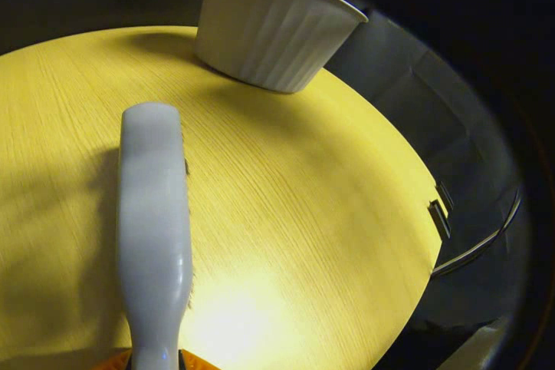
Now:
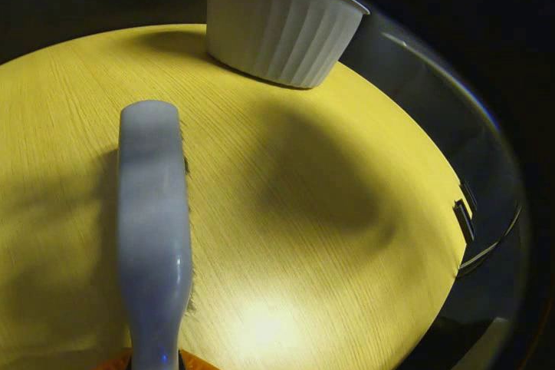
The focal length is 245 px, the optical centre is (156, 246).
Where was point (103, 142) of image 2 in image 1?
[93, 140]
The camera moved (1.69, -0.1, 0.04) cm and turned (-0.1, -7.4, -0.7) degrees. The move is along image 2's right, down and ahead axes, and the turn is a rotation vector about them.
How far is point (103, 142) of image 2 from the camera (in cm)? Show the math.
In image 1: (93, 140)
Lens distortion: too large to triangulate
Depth by eye ~ 17.4 cm
